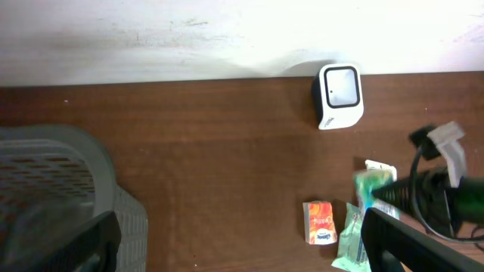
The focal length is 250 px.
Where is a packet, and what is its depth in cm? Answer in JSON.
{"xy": [320, 230], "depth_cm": 45.8}
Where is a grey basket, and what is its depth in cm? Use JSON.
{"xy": [56, 163], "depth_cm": 28.0}
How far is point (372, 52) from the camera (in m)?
0.542
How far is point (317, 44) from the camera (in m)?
0.504
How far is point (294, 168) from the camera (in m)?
0.528
